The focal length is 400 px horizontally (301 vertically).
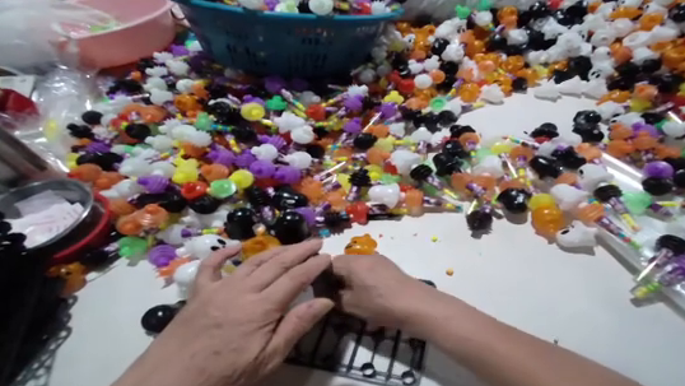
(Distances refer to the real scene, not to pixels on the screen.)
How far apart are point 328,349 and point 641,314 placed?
1.037ft

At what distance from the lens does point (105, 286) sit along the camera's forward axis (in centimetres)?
51.7

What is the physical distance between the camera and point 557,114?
61.4cm

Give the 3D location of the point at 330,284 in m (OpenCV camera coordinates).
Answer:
(-0.008, 0.113, 0.398)

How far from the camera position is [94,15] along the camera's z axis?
31.43 inches

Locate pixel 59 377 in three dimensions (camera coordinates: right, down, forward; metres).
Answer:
(-0.266, 0.231, 0.440)

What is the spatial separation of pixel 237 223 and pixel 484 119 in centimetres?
44.2

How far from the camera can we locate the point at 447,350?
1.066 ft

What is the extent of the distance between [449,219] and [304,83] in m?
0.351

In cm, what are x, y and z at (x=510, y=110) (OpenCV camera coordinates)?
(28.6, -18.7, 64.4)

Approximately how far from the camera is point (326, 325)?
1.422 feet

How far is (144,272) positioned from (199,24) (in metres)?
0.463

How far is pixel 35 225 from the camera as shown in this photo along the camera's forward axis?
55.1cm

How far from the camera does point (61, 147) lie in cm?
67.6

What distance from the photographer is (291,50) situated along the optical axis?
1.927 ft

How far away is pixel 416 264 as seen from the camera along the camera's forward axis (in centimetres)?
47.0
